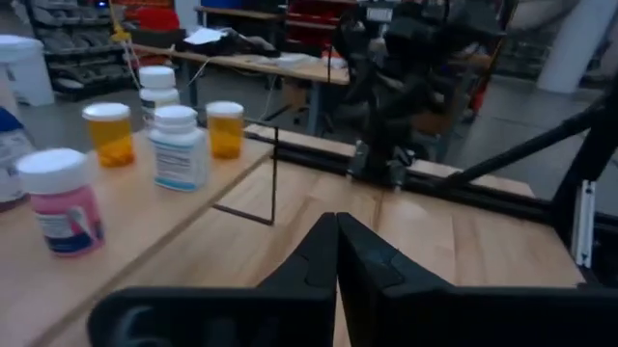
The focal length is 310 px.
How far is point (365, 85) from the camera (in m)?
0.495
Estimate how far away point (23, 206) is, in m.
0.289
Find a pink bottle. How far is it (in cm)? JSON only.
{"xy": [52, 170], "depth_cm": 21.0}
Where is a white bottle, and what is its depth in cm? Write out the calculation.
Location: (177, 136)
Edges: (173, 105), (184, 190)
Size in the image = √((184 − 173)² + (190 − 105)²) = 86 px
Real size ≈ 9.0 cm
Distance = focal length × real size ÷ size in the image = 310 × 9.0 ÷ 86 = 32.4 cm
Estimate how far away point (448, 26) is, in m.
0.447
